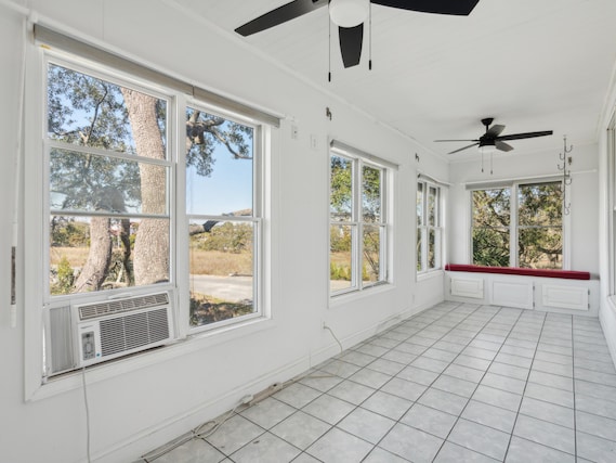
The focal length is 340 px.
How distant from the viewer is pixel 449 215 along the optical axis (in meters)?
6.69

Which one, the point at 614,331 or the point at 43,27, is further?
the point at 614,331

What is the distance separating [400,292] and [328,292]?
1732 mm

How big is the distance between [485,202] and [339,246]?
4167mm

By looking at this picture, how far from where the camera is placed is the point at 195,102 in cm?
234

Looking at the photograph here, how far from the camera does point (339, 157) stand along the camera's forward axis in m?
3.85

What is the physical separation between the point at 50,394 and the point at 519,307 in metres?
6.28

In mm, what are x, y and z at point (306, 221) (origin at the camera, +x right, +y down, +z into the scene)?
(-8, -92, 3184)

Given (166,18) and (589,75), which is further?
(589,75)

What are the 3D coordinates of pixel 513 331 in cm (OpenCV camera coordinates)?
(271, 131, 443)

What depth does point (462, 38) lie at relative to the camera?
2.52 meters

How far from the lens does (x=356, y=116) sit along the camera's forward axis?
3.90 metres

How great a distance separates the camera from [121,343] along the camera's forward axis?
188 cm

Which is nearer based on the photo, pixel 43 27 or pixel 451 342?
pixel 43 27

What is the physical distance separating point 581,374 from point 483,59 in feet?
9.63

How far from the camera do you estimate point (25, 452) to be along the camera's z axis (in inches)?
62.3

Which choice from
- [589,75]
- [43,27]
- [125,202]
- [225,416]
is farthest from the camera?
[589,75]

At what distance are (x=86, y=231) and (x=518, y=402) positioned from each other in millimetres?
3182

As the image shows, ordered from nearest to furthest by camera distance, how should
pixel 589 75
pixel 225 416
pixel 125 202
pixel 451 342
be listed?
pixel 125 202, pixel 225 416, pixel 589 75, pixel 451 342

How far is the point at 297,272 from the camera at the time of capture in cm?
307

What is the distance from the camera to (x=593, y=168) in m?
5.34

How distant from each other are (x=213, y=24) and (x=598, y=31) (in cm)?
273

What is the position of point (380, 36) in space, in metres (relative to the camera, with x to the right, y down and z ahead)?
(0.53, -1.43, 2.49)
